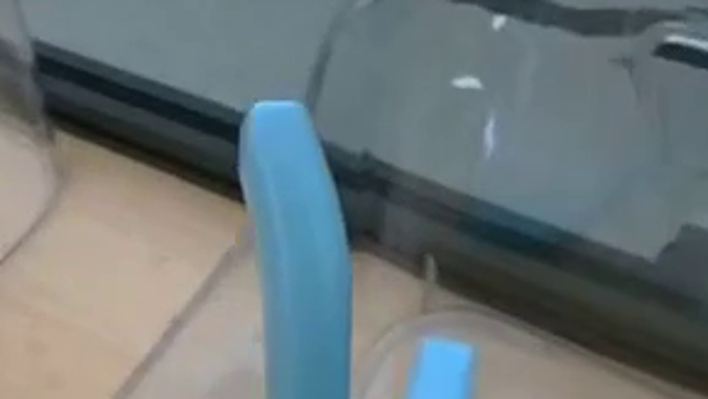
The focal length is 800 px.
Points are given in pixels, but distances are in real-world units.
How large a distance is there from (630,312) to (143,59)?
6.96 inches

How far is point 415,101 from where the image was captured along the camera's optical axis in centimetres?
26.3

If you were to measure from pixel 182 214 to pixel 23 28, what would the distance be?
103 mm

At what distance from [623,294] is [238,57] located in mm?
148

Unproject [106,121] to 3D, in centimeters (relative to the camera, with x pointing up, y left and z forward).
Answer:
(2.7, 8.4, 26.5)

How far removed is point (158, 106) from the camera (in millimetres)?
263

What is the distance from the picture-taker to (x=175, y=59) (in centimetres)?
28.1

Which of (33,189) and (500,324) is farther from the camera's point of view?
(33,189)

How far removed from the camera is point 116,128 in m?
0.265

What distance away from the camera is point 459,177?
24.2 centimetres

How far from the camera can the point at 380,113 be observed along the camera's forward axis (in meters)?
0.260

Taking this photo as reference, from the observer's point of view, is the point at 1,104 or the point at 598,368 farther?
the point at 1,104

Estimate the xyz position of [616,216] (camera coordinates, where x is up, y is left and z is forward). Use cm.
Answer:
(-0.5, -6.8, 22.6)

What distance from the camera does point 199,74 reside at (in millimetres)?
276

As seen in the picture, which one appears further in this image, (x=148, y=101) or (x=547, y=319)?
(x=148, y=101)

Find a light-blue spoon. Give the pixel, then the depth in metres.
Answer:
[292,270], 0.092 metres

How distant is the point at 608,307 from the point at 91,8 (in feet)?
0.691

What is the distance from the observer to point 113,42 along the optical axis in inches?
11.27
